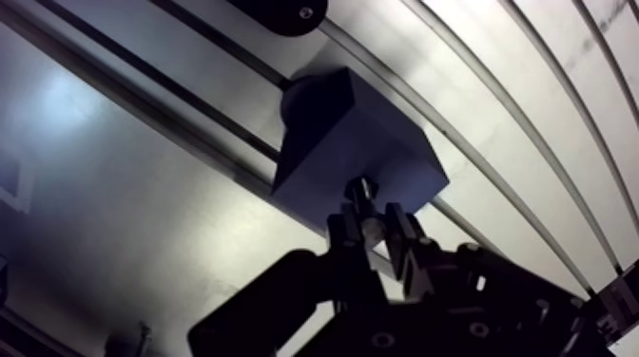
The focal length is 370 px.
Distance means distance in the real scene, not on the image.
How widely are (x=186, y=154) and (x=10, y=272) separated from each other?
1.224 feet

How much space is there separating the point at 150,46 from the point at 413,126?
191mm

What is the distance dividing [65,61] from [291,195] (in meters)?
0.21

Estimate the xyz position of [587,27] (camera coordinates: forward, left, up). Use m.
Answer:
(0.196, -0.213, 0.117)

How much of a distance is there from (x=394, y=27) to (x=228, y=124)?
138 mm

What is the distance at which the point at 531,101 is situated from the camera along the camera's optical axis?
235mm

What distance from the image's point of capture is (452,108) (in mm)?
245

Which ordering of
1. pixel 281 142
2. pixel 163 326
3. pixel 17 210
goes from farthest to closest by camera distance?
pixel 163 326 → pixel 17 210 → pixel 281 142

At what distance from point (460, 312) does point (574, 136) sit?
0.26 meters

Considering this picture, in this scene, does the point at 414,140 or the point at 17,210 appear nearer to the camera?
the point at 414,140

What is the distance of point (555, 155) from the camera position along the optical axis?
0.26 metres

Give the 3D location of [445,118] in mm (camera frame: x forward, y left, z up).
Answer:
(249, -102, 47)

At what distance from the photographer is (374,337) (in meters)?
0.08

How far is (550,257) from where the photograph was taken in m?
0.33

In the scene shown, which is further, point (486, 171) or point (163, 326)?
point (163, 326)

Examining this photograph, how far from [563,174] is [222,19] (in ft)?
1.03

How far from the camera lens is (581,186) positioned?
0.27m

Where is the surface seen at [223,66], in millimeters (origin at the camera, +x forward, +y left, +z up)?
(237, 56, 79)

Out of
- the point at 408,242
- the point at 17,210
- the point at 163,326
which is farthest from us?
the point at 163,326

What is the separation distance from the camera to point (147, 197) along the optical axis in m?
0.29

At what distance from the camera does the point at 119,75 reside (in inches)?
9.55

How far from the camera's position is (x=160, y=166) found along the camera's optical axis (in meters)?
0.27

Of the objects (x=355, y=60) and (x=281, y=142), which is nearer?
(x=355, y=60)
